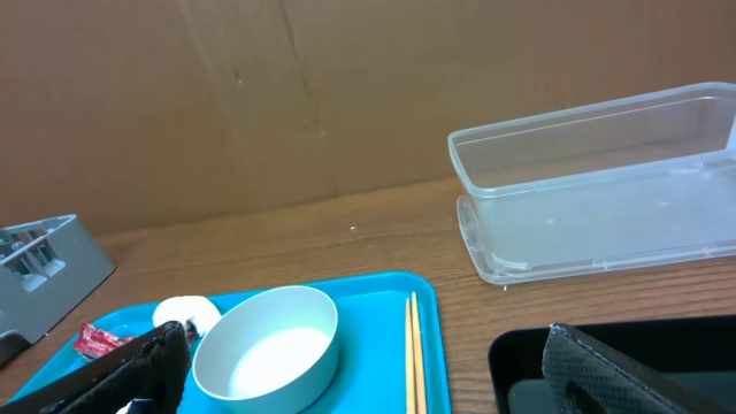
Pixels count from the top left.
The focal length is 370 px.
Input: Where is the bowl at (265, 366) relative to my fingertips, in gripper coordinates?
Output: 9.1 cm to the left, 20.0 cm down and 17.3 cm forward
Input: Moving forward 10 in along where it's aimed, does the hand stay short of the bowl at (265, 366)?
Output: No
